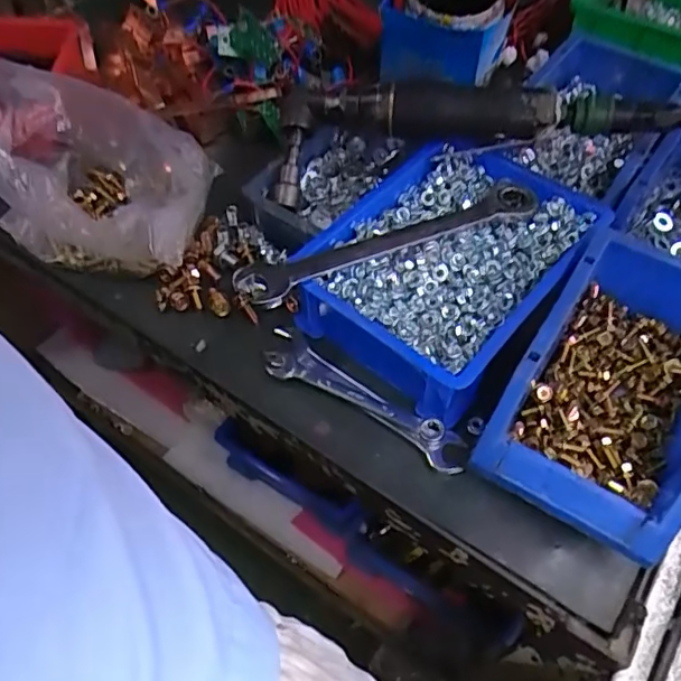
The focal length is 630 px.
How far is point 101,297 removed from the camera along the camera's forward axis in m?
0.473

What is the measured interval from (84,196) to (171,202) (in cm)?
11.7

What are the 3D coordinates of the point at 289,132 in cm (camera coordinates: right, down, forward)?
(-3.8, -15.5, 46.6)

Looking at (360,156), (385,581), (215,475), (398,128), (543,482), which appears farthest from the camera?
(215,475)

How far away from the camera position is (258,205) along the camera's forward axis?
18.76 inches

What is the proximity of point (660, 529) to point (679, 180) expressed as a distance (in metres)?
0.312

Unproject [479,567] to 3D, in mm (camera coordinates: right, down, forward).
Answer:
(82, 134, 368)

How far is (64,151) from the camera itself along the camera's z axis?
19.67 inches

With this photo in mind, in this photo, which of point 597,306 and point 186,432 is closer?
point 597,306

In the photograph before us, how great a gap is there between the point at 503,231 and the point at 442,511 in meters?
0.201

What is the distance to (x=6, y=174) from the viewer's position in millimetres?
437

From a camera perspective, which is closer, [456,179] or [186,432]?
[456,179]

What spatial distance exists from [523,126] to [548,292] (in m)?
0.139

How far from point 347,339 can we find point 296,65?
26.0cm

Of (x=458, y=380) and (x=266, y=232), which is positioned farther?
(x=266, y=232)

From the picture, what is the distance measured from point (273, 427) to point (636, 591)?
235 mm

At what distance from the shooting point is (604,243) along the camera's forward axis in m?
0.404

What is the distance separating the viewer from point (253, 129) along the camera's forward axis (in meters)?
0.560

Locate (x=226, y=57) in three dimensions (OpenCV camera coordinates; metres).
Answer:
(-0.100, -0.248, 0.548)

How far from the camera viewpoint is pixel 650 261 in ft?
1.319

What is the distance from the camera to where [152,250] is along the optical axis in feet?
1.363

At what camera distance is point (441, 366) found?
1.247 ft

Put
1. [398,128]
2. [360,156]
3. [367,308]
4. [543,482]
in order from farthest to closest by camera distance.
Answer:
[360,156], [398,128], [367,308], [543,482]
